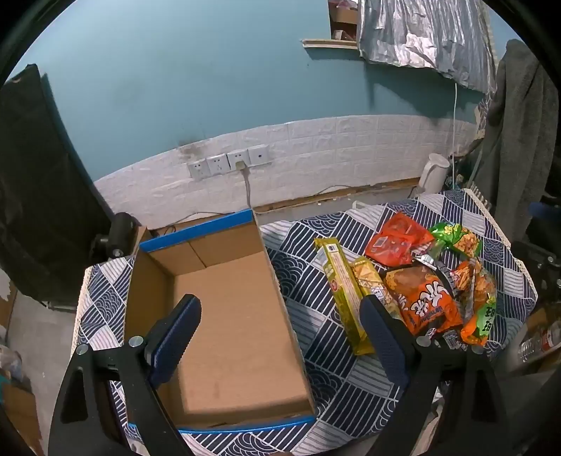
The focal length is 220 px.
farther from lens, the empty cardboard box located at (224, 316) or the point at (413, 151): The point at (413, 151)
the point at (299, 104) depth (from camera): 71.0 cm
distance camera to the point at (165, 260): 38.4 cm
